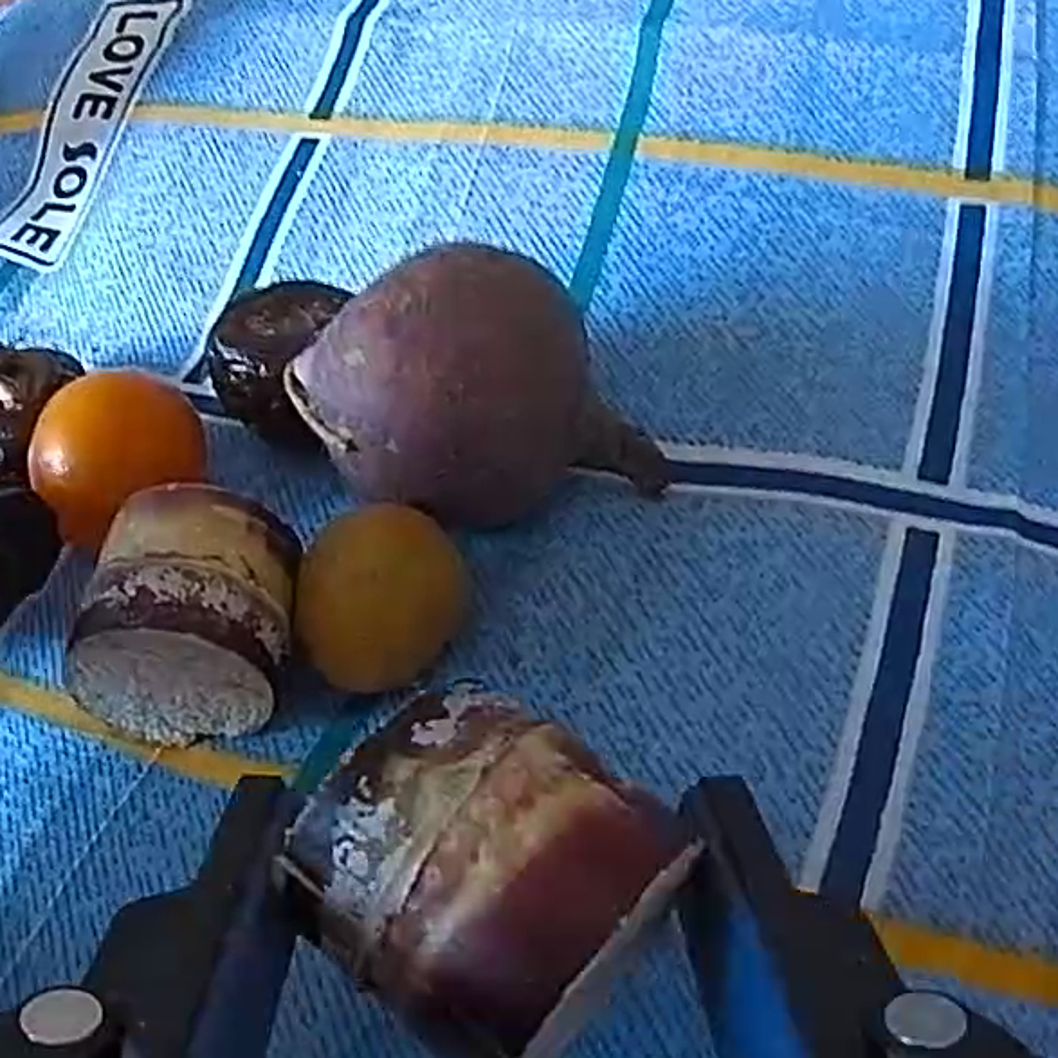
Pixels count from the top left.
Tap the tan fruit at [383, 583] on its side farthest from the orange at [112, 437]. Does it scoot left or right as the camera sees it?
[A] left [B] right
[A]
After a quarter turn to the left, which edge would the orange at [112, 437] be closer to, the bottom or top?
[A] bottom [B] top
[A]
